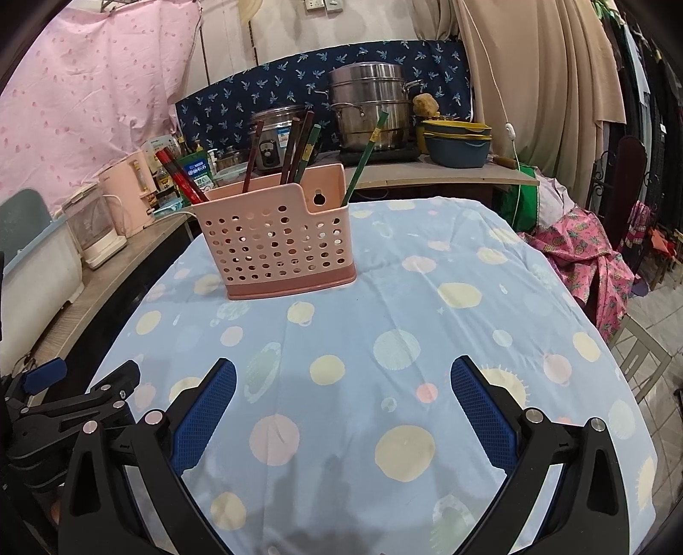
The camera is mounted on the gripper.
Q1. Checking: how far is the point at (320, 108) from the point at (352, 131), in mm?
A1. The real-world distance between the point at (320, 108) and the point at (352, 131) is approximately 393 millimeters.

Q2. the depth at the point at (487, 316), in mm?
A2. In camera coordinates, the point at (487, 316) has a depth of 262 millimeters.

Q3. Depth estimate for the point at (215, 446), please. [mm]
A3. In this image, the depth of the point at (215, 446) is roughly 179 millimeters.

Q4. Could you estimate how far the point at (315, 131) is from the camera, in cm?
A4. The distance between the lens and the point at (315, 131) is 21.9 centimeters.

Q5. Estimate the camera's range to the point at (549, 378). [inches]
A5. The point at (549, 378) appears at a camera distance of 7.2 inches.

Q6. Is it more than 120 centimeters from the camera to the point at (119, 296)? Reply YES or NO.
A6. NO

